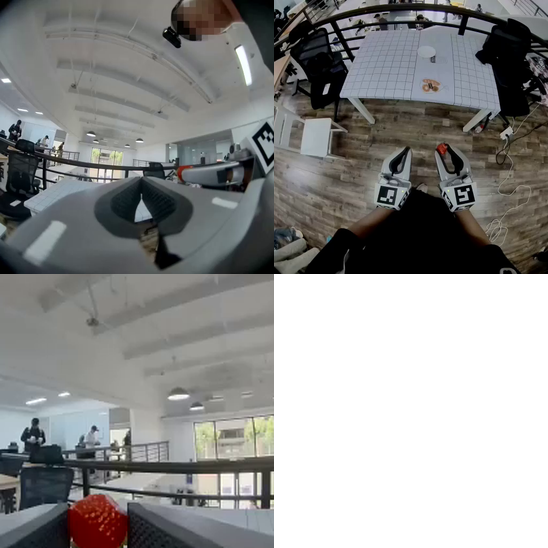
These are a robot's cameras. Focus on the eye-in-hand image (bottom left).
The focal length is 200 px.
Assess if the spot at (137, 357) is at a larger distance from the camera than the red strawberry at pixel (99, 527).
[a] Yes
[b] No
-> [a] Yes
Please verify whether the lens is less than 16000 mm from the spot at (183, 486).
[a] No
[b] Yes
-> [b] Yes
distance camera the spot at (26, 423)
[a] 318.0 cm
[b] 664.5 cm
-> [b] 664.5 cm
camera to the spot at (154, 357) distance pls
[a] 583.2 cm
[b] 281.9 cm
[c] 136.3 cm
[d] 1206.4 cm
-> [a] 583.2 cm
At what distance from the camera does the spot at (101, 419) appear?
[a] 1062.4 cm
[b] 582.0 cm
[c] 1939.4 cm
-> [b] 582.0 cm
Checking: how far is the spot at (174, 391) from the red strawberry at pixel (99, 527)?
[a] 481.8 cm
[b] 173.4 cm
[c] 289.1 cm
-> [a] 481.8 cm
